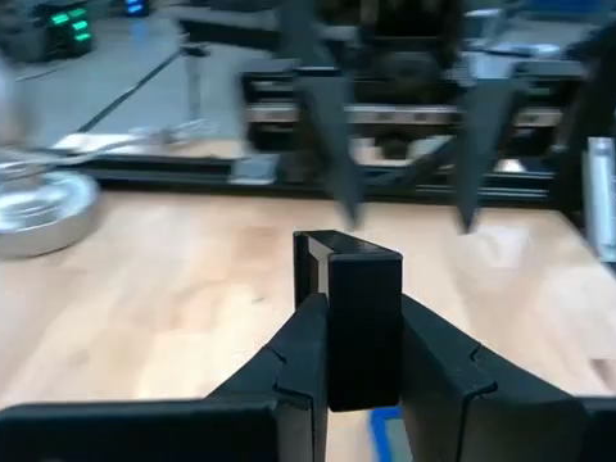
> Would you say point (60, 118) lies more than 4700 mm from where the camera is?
no
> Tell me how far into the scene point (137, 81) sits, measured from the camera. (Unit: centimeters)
352.7 cm
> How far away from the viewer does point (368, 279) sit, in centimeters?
8.9 cm
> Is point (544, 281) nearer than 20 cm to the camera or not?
no
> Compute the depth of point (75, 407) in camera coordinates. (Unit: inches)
1.4 in
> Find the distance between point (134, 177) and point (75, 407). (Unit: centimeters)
55.8 cm
